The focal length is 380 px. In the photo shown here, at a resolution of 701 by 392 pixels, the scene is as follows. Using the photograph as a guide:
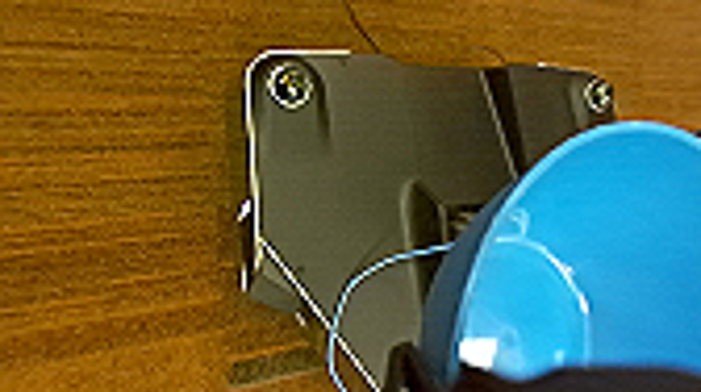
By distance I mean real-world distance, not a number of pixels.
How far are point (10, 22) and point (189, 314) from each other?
597 millimetres

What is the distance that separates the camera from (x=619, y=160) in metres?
0.140

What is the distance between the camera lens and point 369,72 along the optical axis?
0.529 meters

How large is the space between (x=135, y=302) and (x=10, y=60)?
47.1cm

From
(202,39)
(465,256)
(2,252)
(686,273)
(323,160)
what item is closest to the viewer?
(465,256)

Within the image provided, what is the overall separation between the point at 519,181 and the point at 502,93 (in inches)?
22.66

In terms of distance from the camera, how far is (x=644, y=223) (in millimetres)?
157

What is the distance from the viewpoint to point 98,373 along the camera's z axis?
689 millimetres

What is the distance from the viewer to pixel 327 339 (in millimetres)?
443

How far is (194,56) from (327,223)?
48.2cm

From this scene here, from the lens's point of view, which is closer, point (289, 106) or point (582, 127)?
point (289, 106)

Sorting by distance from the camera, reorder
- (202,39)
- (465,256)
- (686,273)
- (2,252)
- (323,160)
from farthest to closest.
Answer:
(202,39)
(2,252)
(323,160)
(686,273)
(465,256)

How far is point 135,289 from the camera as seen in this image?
702 millimetres

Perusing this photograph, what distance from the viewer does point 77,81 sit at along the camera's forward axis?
0.681 metres

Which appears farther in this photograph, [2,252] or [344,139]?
[2,252]

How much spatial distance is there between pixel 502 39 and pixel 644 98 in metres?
0.476

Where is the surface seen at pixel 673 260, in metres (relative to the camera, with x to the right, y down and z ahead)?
(0.133, 0.027, 0.156)

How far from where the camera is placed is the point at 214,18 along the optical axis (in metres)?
0.778

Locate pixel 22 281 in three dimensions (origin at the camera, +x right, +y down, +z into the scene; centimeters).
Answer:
(-54.2, 14.2, 62.6)

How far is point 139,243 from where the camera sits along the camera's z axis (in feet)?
2.239

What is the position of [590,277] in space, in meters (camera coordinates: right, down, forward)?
(0.110, 0.037, 0.173)

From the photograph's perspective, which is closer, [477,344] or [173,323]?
[477,344]

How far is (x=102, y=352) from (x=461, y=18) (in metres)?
1.035
